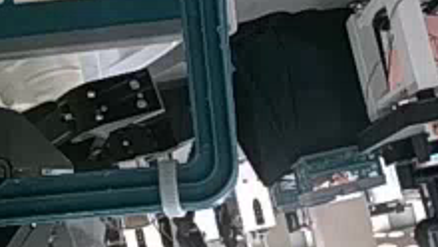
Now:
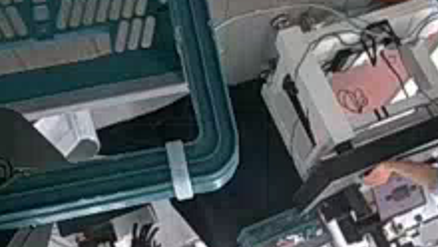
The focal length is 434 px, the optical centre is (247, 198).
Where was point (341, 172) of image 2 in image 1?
[417, 118]
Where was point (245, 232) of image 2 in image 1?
[304, 160]
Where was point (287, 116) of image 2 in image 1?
[369, 54]
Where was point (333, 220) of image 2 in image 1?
[392, 164]
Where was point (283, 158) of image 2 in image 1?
[355, 96]
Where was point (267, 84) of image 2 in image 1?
[355, 16]
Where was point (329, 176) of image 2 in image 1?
[404, 120]
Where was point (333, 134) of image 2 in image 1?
[418, 79]
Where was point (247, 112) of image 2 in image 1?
[328, 41]
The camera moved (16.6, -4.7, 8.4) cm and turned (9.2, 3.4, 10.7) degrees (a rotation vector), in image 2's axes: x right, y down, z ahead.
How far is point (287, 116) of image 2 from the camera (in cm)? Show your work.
Match in image 1: (369, 54)
Lens distortion: small
Corrected for the turn = (369, 54) rotated by (-9.2, -3.4, -10.7) degrees = (316, 113)
Parallax in x = 316 - 287 = 29 px
Pixels from centre = 316 - 247 = 69 px
Depth = (focal length * move right - pixels from centre * move ahead) / parallax = (434 * 16.6 - 69 * 8.4) / 29 = (7204.4 - 579.6) / 29 = 6624.8 / 29 = 228.4 cm
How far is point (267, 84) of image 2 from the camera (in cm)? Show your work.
Match in image 1: (355, 16)
Lens distortion: small
Corrected for the turn = (355, 16) rotated by (-9.2, -3.4, -10.7) degrees = (296, 81)
Parallax in x = 296 - 267 = 29 px
Pixels from centre = 296 - 247 = 49 px
Depth = (focal length * move right - pixels from centre * move ahead) / parallax = (434 * 16.6 - 49 * 8.4) / 29 = (7204.4 - 411.6) / 29 = 6792.8 / 29 = 234.2 cm
